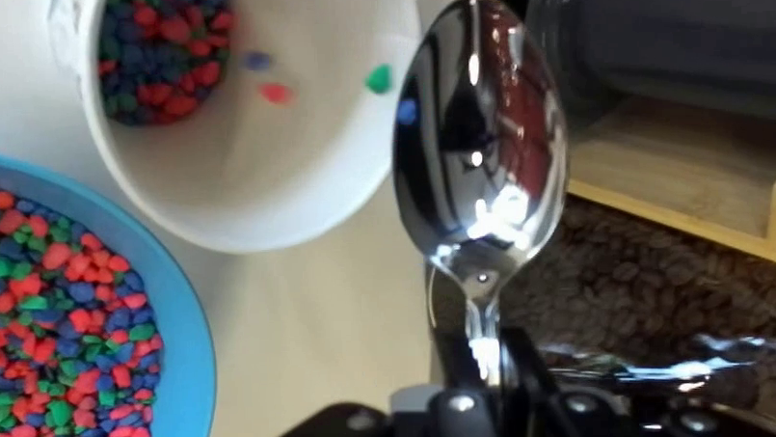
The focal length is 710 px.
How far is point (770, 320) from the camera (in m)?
0.29
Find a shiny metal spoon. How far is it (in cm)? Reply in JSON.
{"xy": [481, 141], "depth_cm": 16.5}
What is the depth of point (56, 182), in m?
0.19
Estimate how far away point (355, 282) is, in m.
0.35
